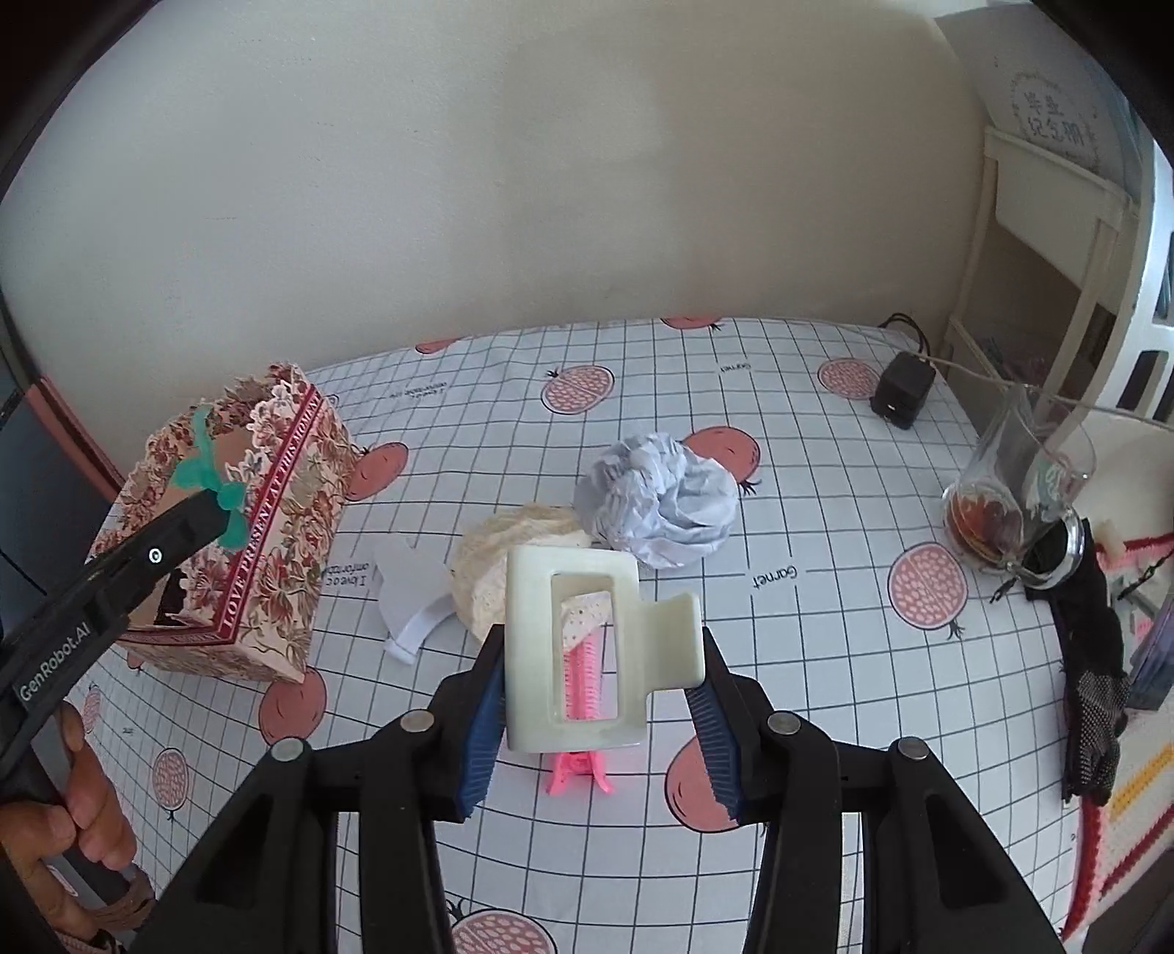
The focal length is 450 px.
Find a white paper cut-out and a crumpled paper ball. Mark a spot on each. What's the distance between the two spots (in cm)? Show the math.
White paper cut-out: pixel (412, 588), depth ≈ 26.8 cm
Crumpled paper ball: pixel (661, 500), depth ≈ 24.7 cm
Gap in the image plane ≈ 16.2 cm
Depth gap = 26.8 - 24.7 = 2.1 cm
Total distance = √(gap in the image plane² + depth gap²) = √(16.2² + 2.1²) = 16.3 cm
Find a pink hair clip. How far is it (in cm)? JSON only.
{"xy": [580, 768], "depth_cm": 19.6}
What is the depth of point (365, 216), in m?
0.404
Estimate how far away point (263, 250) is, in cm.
42.2
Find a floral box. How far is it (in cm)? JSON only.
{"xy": [272, 529], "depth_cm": 25.5}
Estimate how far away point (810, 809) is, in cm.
5.2
